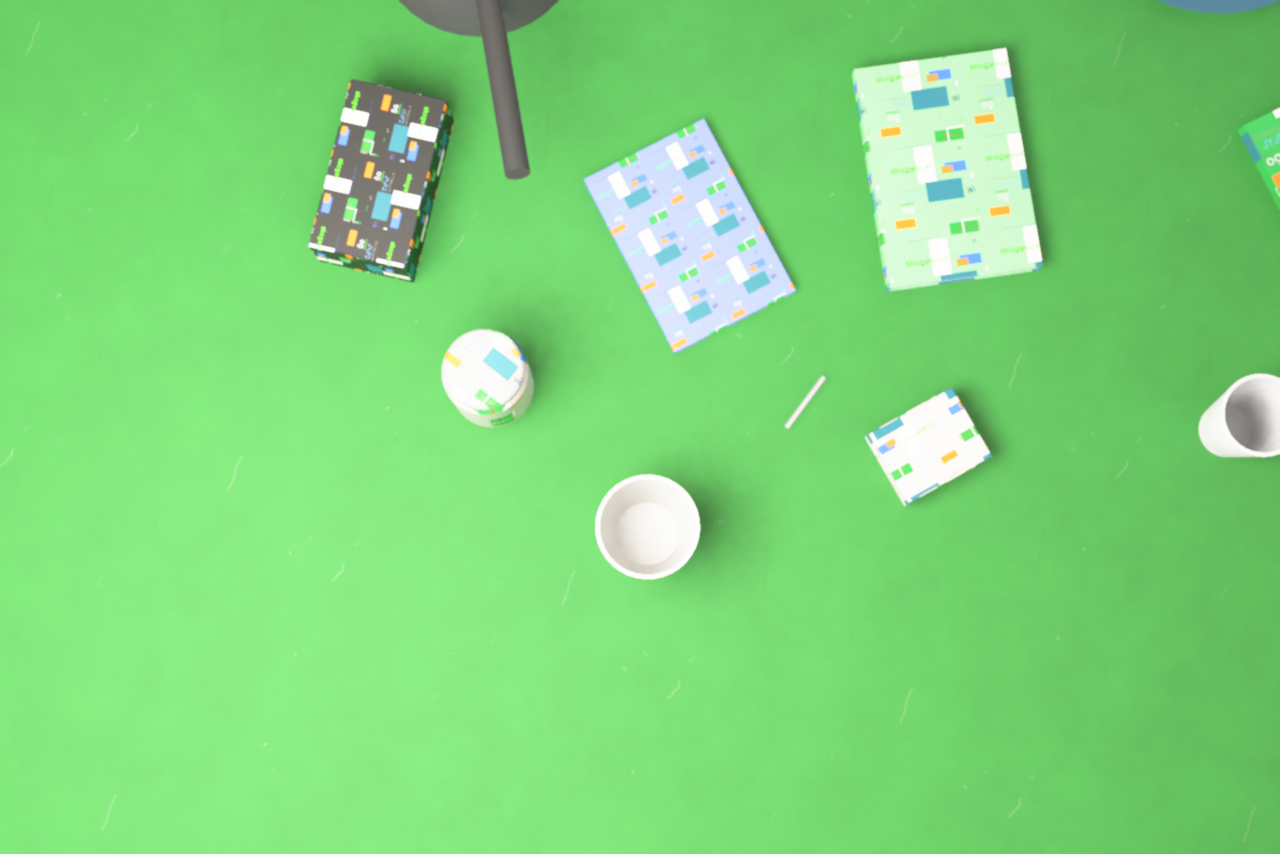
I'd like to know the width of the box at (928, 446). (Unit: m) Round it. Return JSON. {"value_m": 0.1}
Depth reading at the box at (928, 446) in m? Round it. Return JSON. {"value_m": 1.8}
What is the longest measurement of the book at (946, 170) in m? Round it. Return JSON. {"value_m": 0.2}
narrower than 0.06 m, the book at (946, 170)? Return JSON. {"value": false}
